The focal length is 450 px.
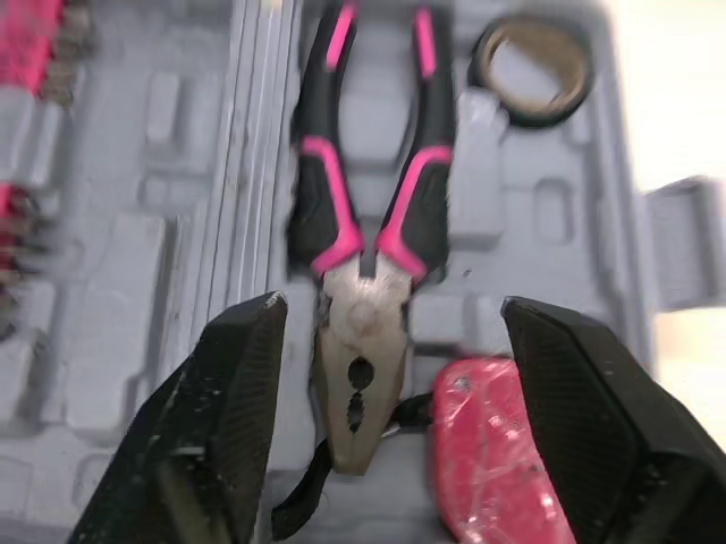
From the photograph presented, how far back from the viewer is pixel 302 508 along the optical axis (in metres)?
0.122

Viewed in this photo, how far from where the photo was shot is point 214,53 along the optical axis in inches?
6.14

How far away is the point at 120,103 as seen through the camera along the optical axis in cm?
15.2

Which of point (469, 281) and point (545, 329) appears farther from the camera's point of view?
point (469, 281)

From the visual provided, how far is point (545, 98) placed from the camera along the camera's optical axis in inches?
6.34

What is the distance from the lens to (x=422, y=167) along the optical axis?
141 millimetres

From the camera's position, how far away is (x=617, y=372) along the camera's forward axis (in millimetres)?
66

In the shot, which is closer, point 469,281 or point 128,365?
point 128,365

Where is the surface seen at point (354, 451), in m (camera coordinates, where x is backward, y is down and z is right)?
(-0.122, 0.049, -0.003)

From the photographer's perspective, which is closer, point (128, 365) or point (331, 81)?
point (128, 365)

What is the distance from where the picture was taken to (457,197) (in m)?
0.148

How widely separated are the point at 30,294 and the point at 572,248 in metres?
0.171

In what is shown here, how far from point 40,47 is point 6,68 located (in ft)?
0.041

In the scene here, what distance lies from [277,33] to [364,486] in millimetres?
150

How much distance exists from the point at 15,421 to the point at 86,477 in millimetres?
25

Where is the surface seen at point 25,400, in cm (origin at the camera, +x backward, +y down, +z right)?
(-12.0, 3.4, -9.3)

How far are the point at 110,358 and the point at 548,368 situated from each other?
0.112 meters

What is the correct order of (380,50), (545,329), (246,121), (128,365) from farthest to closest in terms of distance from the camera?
(380,50)
(246,121)
(128,365)
(545,329)

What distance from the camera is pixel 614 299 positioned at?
0.459 ft

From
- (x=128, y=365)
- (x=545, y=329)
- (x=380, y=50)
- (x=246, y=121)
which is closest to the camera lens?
(x=545, y=329)

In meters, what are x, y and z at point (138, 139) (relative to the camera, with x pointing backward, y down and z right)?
(-0.149, -0.046, -0.077)

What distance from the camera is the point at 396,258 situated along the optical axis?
0.136 m

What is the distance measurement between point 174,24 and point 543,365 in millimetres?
168
